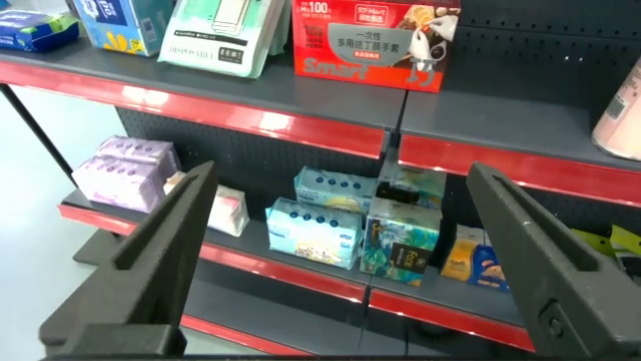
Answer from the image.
The distance from the surface at column 273, row 340 to the surface at column 453, row 242 is 608 mm.
By my estimate, the surface at column 275, row 300 is 1049 mm from the camera.
The surface at column 215, row 50 sits 516 mm from the camera.
